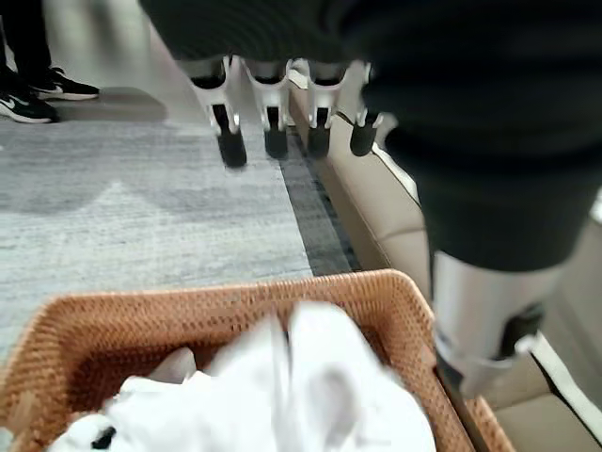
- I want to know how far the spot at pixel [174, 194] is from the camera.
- 81.6 cm
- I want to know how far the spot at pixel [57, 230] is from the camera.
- 65.6 cm
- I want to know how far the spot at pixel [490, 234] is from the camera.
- 6.5 cm
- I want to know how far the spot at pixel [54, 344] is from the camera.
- 26.9 cm
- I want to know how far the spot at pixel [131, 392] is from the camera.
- 27.0 cm
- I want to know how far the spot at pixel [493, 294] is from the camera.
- 7.2 cm
